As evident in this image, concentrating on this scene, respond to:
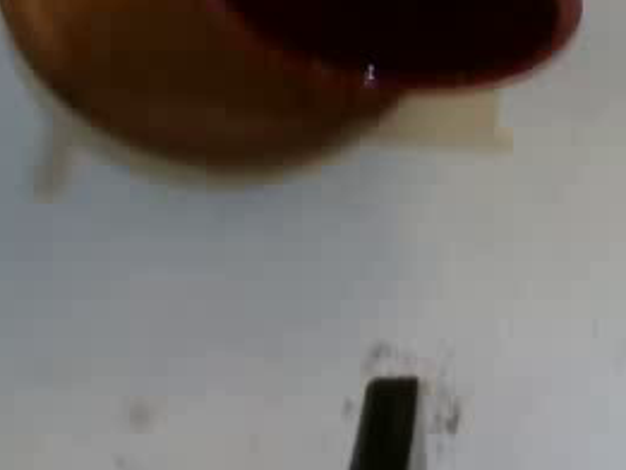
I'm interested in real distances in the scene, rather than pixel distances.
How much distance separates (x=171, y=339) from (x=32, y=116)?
8.5cm

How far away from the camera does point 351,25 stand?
0.40m

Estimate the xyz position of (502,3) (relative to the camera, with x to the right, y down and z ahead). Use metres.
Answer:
(0.051, -0.063, 0.391)

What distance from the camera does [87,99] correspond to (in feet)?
1.46

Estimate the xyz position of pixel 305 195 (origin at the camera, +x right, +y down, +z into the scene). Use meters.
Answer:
(-0.002, -0.012, 0.443)

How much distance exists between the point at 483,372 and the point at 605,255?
0.05 m

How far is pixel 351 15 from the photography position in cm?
40.4

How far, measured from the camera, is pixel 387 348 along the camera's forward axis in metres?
0.43

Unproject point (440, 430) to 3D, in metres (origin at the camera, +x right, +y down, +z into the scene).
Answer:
(0.036, 0.056, 0.418)

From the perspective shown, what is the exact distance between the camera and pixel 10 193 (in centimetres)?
45.4

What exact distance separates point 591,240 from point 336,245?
7.6 centimetres

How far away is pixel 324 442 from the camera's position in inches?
16.59

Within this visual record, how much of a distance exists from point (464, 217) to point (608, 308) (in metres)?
0.05

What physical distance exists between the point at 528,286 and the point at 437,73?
2.81 inches

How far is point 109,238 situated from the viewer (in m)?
0.45

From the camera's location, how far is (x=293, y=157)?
443 mm

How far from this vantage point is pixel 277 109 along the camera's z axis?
44.4cm

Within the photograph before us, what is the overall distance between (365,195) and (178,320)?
6.6 centimetres
